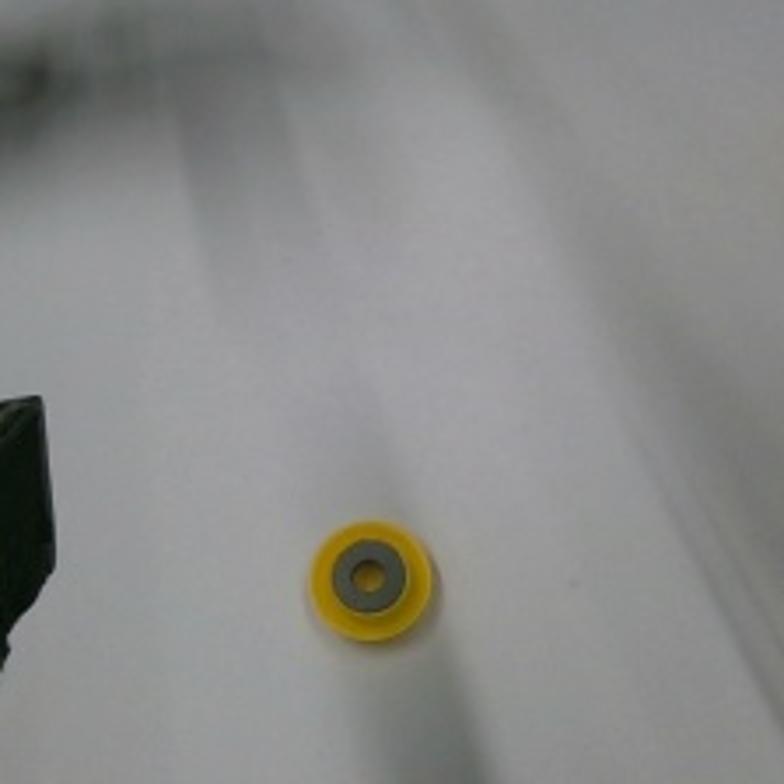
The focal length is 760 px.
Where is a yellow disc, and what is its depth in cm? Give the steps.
Position in the image: (379, 624)
Edge pixels: (313, 582), (432, 582)
Size in the image = 432 - 313 = 119 px
Physical size ≈ 2.9 cm
Distance = focal length × physical size / size in the image = 760 × 2.9 / 119 = 18.5 cm
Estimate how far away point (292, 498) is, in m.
0.21
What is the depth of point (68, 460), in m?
0.22
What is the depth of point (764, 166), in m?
0.26
